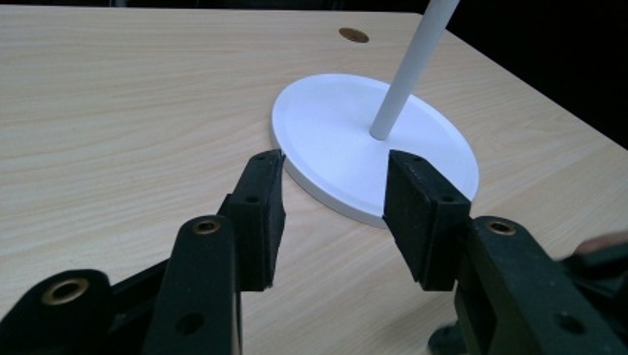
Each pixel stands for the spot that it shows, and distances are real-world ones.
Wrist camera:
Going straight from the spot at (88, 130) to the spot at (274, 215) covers 230 mm.
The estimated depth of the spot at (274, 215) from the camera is 91 mm.
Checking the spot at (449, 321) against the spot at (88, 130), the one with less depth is the spot at (449, 321).
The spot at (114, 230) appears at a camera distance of 199 mm.
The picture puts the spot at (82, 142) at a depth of 237 mm.
